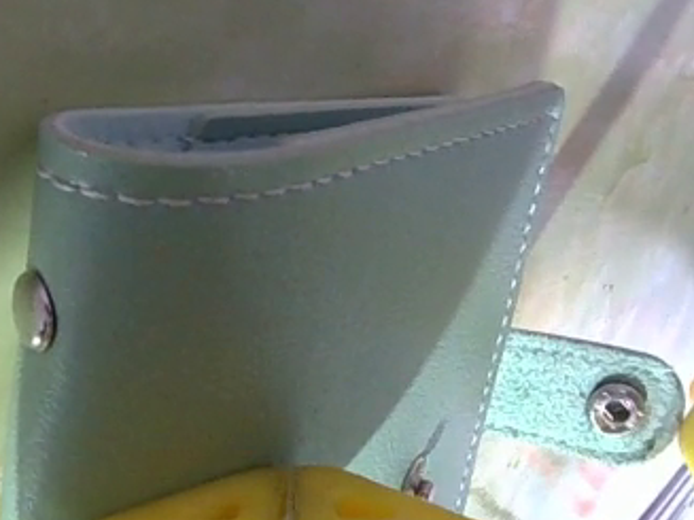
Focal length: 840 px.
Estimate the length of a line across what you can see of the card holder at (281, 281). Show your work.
True size ≈ 3.9 cm
Opposite edges: (269, 104), (291, 464)
Size in pixels = sqrt((291 - 269)^2 + (464 - 104)^2) = 361 px
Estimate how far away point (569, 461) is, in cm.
27.4
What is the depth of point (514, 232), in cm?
11.4
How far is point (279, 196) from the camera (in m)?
0.07
